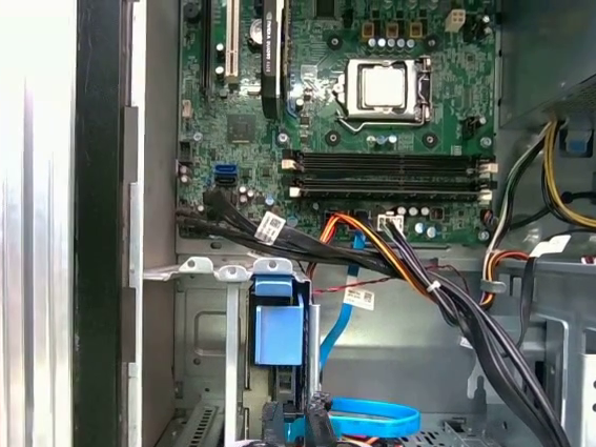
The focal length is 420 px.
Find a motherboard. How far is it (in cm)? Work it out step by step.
Position in the image: (325, 107)
Endpoints: (180, 122), (494, 122)
Size in pixels = 494 − 180 = 314 px
Physical size ≈ 24.4 cm
Distance = focal length × physical size ÷ size in pixels = 420 × 24.4 ÷ 314 = 32.6 cm
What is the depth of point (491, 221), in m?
0.316
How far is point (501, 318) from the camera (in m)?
0.280
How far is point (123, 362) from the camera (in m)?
0.174
